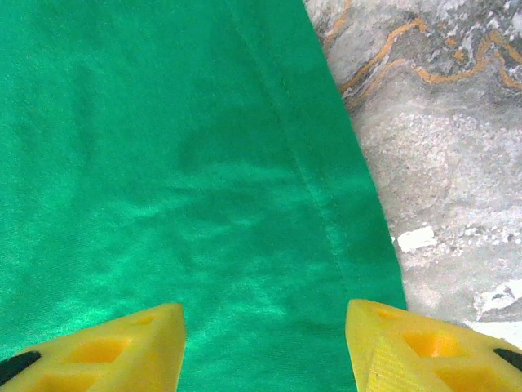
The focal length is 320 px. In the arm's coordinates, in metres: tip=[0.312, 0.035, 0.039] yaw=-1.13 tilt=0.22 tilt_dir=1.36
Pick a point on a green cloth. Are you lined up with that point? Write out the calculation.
Green cloth: pixel (183, 165)
Spot straight below the gripper: (277, 271)
Gap right in the image ≈ -0.031 m
Gap up in the image ≈ 0.039 m
Image right, in the arm's axes = (cos(yaw), sin(yaw)) = (cos(-1.13), sin(-1.13)) = (0.427, -0.904)
Image up, in the arm's axes = (-sin(yaw), cos(yaw)) = (0.904, 0.427)
Move = gap right × image right + gap up × image up = -0.031 × (0.427, -0.904) + 0.039 × (0.904, 0.427) = (0.022, 0.045) m
New position = tip + move = (0.312, 0.035) + (0.022, 0.045) = (0.334, 0.080) m
Length of the move = √(0.022² + 0.045²) = 0.050 m
Lined up (within 0.02 m)? 0.050 ≥ 0.02, so no
